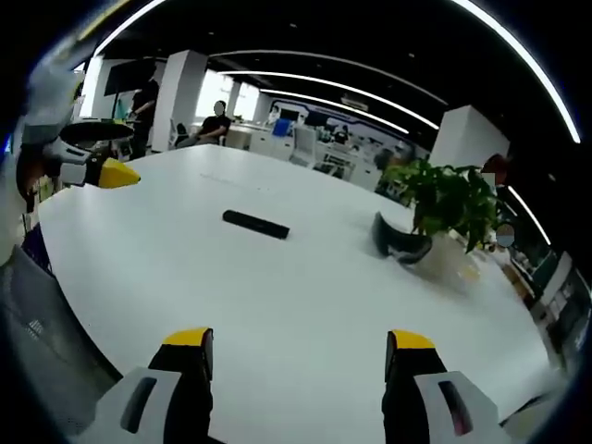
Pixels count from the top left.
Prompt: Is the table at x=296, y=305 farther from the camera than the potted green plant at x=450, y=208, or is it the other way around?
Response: The potted green plant is deeper.

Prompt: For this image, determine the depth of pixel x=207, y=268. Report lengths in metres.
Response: 0.278 metres from the camera.

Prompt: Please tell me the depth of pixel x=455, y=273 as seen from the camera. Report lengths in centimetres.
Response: Estimated at 40.4 centimetres.

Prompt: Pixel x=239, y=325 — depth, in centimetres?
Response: Its depth is about 21.7 centimetres.

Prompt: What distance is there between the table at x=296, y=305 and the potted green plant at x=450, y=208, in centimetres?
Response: approx 41.3 centimetres

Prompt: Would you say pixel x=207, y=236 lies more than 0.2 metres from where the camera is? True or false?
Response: true

